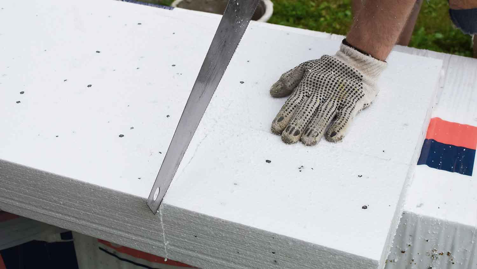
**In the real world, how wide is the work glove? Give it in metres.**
0.12 metres

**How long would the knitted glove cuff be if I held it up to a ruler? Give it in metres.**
0.08 metres

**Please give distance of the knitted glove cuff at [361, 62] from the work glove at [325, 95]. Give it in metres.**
0.08 metres

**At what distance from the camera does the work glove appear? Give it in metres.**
1.20 metres

